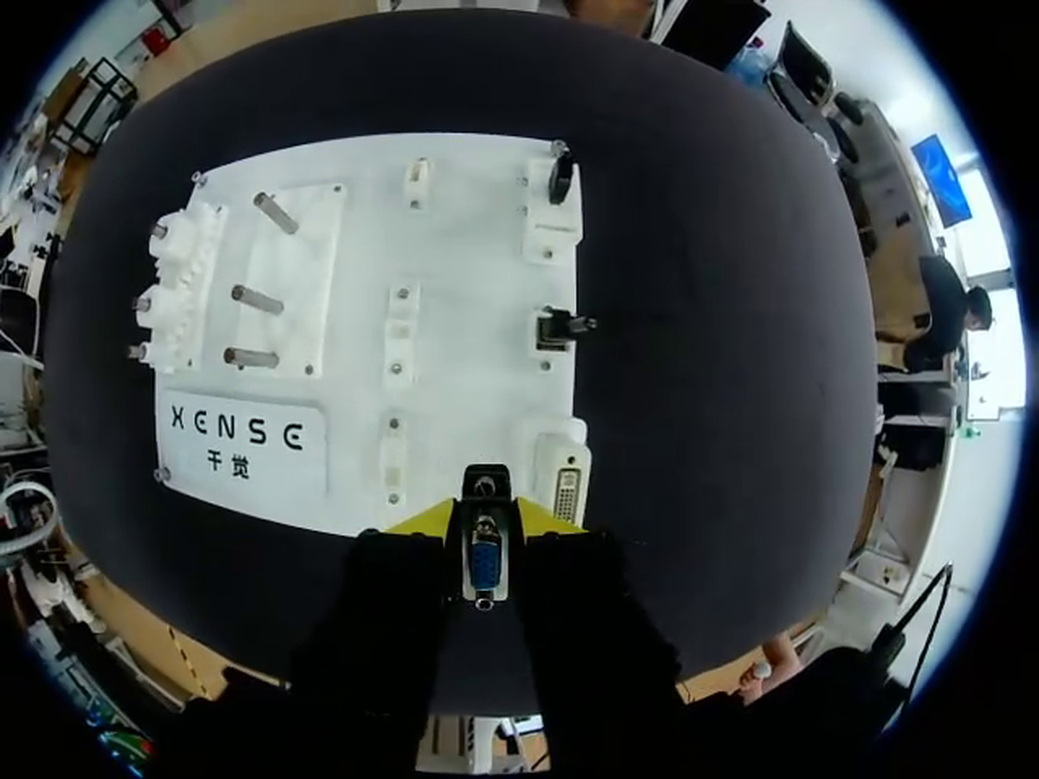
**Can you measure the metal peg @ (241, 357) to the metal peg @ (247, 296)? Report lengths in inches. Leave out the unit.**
1.2

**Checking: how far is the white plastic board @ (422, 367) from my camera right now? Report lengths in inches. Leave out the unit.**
7.1

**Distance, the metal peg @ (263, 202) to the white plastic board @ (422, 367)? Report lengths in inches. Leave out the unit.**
5.0

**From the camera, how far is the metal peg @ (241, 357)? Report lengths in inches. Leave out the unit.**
5.0

